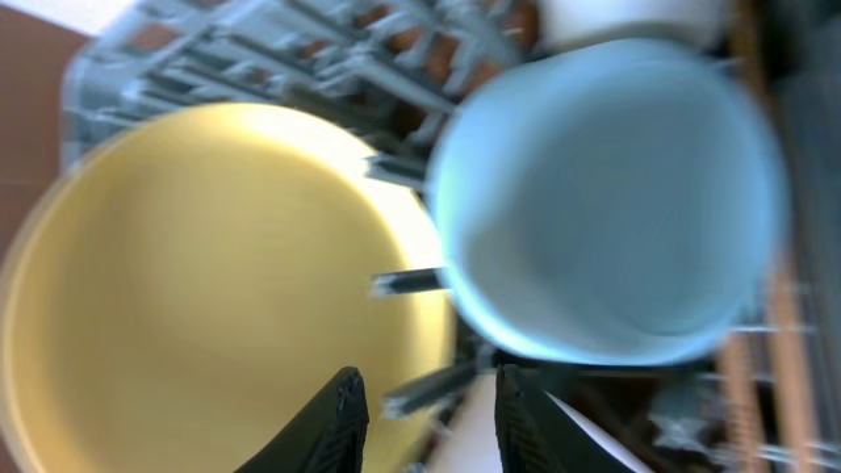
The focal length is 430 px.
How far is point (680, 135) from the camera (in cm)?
12.1
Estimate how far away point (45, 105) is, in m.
0.537
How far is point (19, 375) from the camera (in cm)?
12.7
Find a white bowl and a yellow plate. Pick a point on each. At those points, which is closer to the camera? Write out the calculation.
White bowl: pixel (609, 188), depth ≈ 12.0 cm
Yellow plate: pixel (191, 310), depth ≈ 18.0 cm
Depths: 12.0 < 18.0
Answer: white bowl
